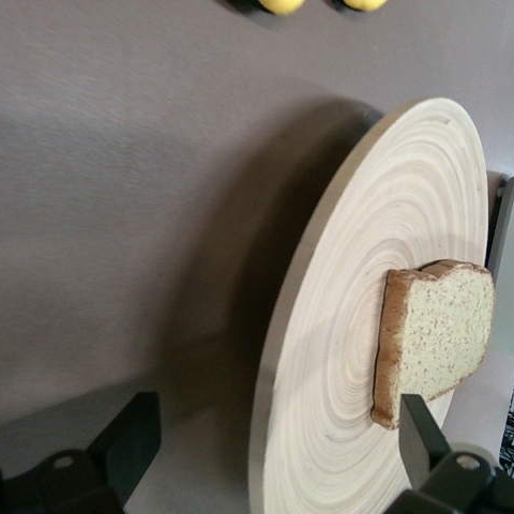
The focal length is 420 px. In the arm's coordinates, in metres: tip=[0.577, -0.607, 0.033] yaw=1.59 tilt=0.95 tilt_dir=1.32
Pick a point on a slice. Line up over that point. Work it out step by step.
Slice: pixel (436, 320)
Going straight down, the gripper lands at: (271, 414)
Offset right in the picture ≈ 0.182 m
Offset up in the picture ≈ -0.030 m, after correcting for the viewing angle (in raw pixels, the point is above the landing spot)
Picture right, in the arm's axes = (cos(yaw), sin(yaw)) = (cos(1.59), sin(1.59)) = (-0.019, 1.000)
Picture up, in the arm's axes = (-sin(yaw), cos(yaw)) = (-1.000, -0.019)
Move = offset right × picture right + offset up × picture up = 0.182 × (-0.019, 1.000) + (-0.030) × (-1.000, -0.019) = (0.027, 0.183) m
Goal = tip + move = (0.577, -0.607) + (0.027, 0.183) = (0.604, -0.424) m
Distance to move = √(0.027² + 0.183²) = 0.185 m
Lined up to begin with (within 0.02 m)? 0.185 ≥ 0.02, so no
